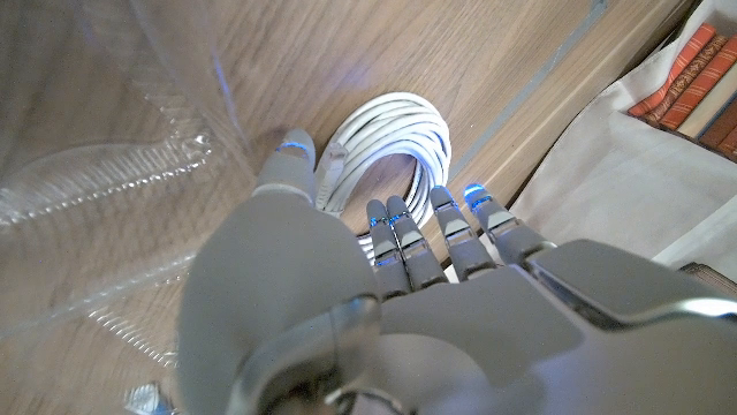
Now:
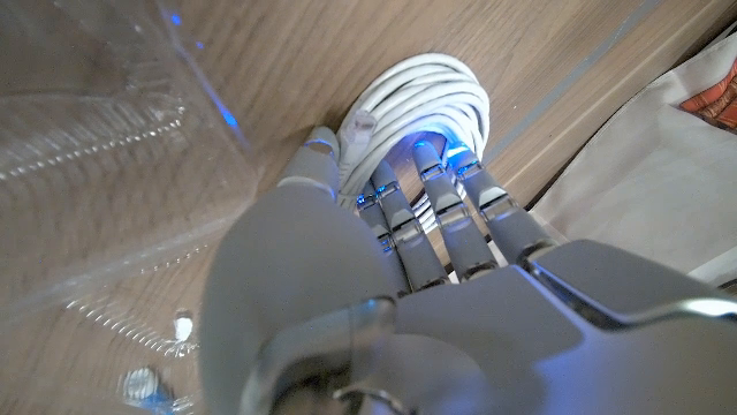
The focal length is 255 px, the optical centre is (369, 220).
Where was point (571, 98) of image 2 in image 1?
[524, 113]
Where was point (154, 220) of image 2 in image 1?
[159, 243]
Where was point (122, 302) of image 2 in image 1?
[131, 315]
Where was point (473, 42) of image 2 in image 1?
[423, 79]
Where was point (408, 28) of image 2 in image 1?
[364, 75]
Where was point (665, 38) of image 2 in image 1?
[603, 57]
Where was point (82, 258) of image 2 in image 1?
[98, 279]
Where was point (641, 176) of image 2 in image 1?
[602, 175]
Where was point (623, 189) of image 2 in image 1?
[587, 188]
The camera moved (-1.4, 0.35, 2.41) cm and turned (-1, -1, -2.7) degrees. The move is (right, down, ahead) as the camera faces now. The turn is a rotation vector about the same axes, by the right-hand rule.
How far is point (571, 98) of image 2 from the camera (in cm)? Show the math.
Same point in image 1: (524, 113)
Lens distortion: small, but non-square pixels can throw off triangulation
Depth ≈ 21.8 cm
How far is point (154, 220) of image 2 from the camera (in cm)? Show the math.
Same point in image 1: (159, 243)
Lens distortion: small
Corrected for the turn = (159, 243) rotated by (1, 1, 2.7) degrees = (166, 229)
Parallax in x = 166 − 154 = 12 px
Pixels from centre = 166 − 369 = -203 px
Depth = (focal length × move right − pixels from centre × move ahead) ÷ parallax = (255 × (-1.4) − (-203) × 2.41) ÷ 12 = (-357 − (-489.23)) ÷ 12 = 132.23 ÷ 12 = 11.0 cm
